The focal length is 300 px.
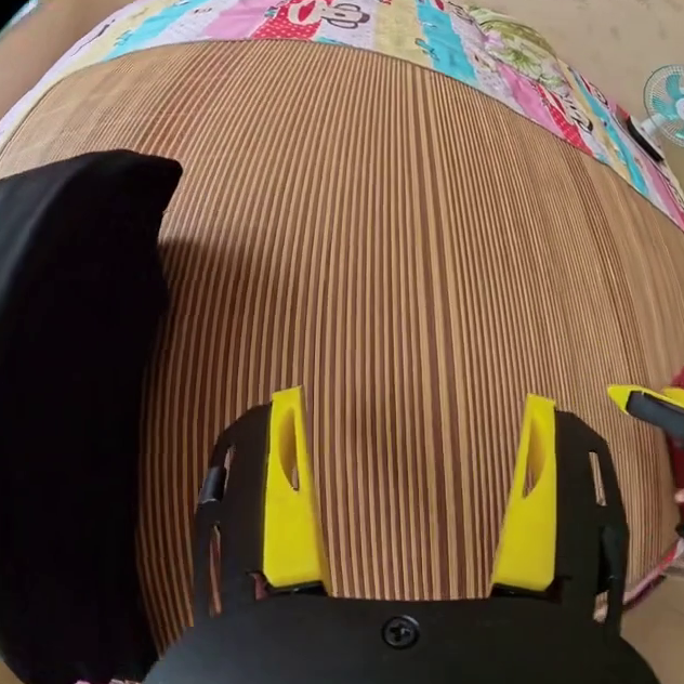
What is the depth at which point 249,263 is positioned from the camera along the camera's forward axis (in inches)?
8.80

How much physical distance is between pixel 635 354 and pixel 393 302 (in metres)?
0.36

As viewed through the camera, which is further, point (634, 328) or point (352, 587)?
point (634, 328)

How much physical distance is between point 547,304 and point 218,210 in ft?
1.05

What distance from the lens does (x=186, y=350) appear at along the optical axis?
0.655 feet

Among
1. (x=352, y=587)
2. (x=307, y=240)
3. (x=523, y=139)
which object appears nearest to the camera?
(x=352, y=587)

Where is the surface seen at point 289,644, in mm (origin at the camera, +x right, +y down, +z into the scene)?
(-14, 53, 38)

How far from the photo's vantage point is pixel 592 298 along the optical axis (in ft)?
0.97

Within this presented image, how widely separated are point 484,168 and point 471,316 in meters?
0.21

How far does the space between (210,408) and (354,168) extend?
23.5cm

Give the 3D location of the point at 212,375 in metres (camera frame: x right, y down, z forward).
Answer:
(-0.087, 0.019, 0.197)

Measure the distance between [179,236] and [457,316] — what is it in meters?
0.23

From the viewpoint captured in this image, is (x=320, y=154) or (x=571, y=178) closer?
(x=320, y=154)

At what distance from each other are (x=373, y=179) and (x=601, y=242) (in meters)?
0.35

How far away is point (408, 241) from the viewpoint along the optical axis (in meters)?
0.25

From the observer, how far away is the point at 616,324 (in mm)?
294

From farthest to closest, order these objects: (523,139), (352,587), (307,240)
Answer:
(523,139)
(307,240)
(352,587)

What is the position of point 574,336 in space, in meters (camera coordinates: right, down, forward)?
(0.249, -0.016, 0.268)

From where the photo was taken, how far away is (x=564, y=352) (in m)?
0.26

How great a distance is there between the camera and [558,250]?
0.30m

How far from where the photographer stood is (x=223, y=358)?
20.1cm

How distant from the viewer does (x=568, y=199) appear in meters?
0.34

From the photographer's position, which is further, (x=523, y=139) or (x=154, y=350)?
(x=523, y=139)
